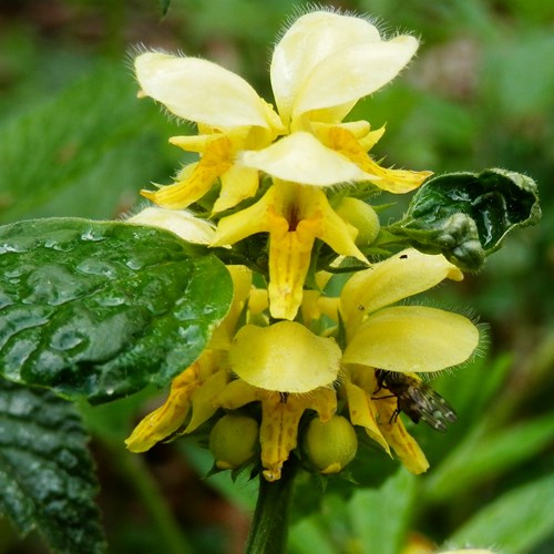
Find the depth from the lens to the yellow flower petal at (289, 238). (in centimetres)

14.7 centimetres

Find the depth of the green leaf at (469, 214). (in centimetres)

14.9 centimetres

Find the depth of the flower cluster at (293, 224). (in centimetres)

14.8 centimetres

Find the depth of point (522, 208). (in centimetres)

14.8 centimetres

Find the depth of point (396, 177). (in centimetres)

15.1 centimetres

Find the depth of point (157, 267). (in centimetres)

14.7 centimetres

